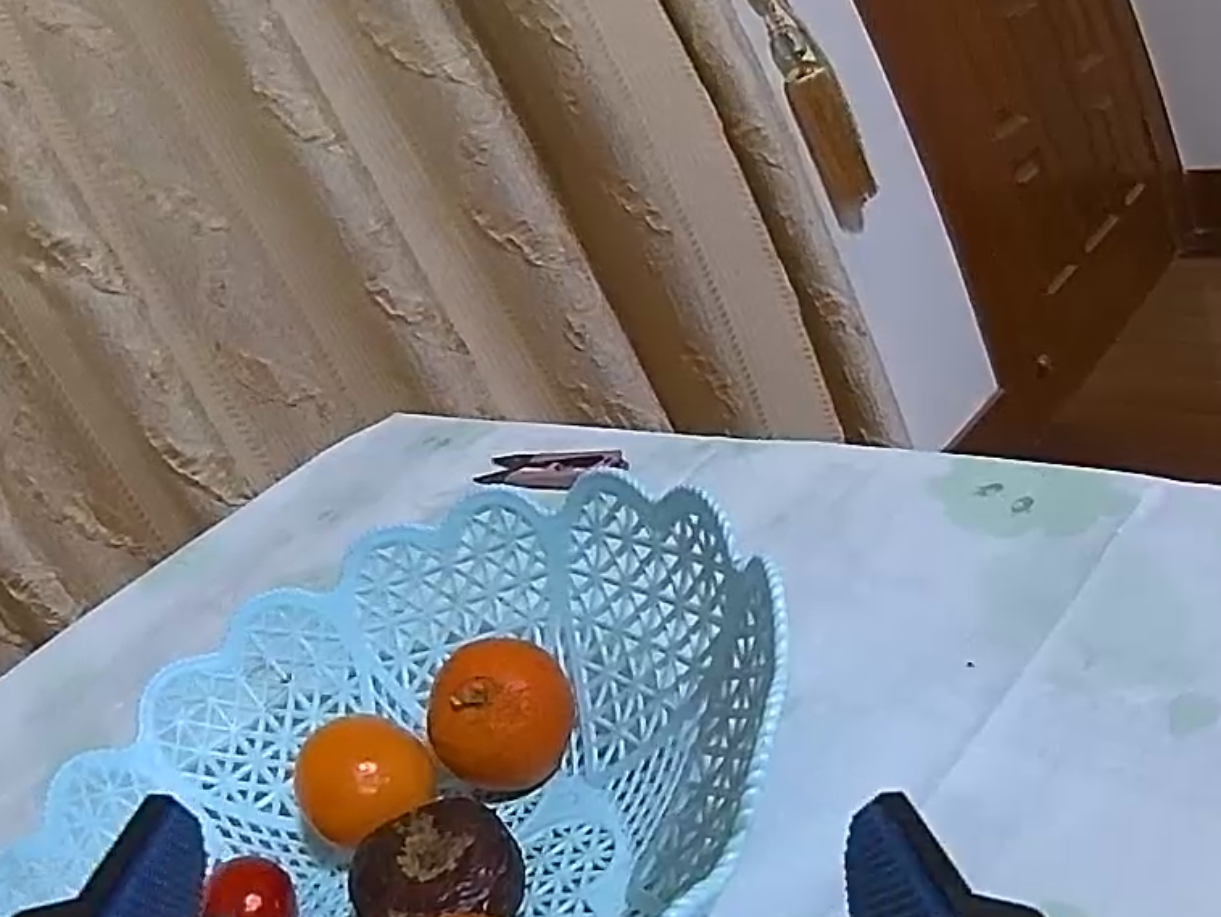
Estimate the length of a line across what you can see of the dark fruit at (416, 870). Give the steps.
True size ≈ 3.9 cm
Endpoints: (347, 884), (520, 850)
Size in pixels = √((520 - 347)² + (884 - 850)²) = 176 px
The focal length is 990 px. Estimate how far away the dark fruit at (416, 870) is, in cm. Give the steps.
Distance = focal length · true size / size in pixels = 990 · 3.9 / 176 = 21.9 cm
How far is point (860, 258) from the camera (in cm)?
124.7
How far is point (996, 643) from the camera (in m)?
0.21
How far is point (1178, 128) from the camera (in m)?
1.73
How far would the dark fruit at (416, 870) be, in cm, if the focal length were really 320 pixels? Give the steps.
Distance = focal length · true size / size in pixels = 320 · 3.9 / 176 = 7.1 cm
